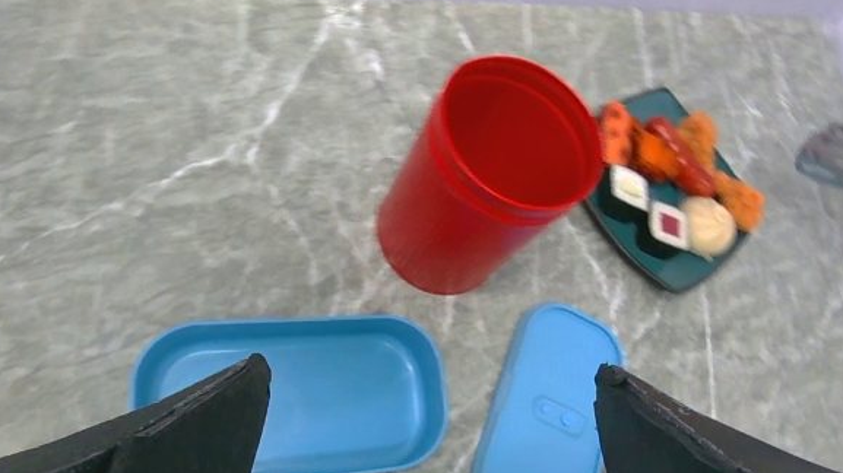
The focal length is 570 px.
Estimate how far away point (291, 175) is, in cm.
44.1
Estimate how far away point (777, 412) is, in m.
0.542
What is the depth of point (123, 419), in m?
0.103
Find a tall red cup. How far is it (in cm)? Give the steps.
Pixel: (504, 156)
Edge pixels: (383, 249), (572, 90)
Apparent size = sqrt((572 - 383)^2 + (249 - 90)^2) = 247 px
True size ≈ 17.4 cm
Depth = focal length * true size / apparent size = 570 * 17.4 / 247 = 40.2 cm
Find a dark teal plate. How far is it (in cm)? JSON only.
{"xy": [677, 273], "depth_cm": 52.1}
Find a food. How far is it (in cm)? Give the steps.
Pixel: (712, 227)
Edge pixels: (704, 197), (717, 254)
Apparent size = sqrt((717 - 704)^2 + (254 - 197)^2) = 58 px
True size ≈ 5.5 cm
Depth = focal length * true size / apparent size = 570 * 5.5 / 58 = 54.1 cm
